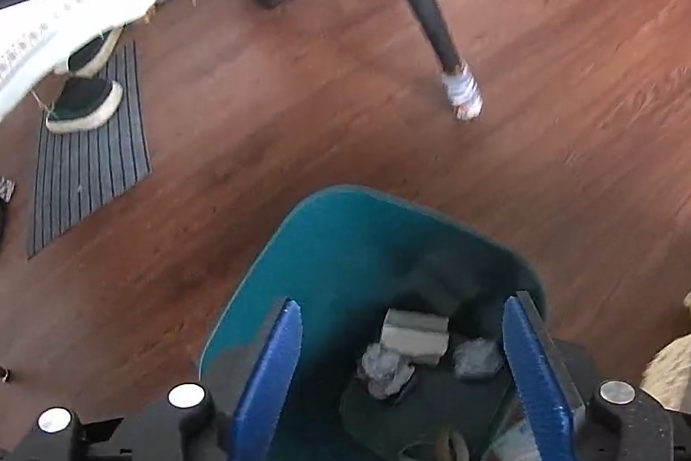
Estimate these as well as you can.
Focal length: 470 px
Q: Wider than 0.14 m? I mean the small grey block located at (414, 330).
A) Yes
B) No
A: B
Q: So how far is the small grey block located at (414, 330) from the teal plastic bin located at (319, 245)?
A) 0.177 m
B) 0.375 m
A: A
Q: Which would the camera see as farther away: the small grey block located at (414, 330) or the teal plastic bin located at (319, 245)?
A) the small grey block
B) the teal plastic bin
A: A
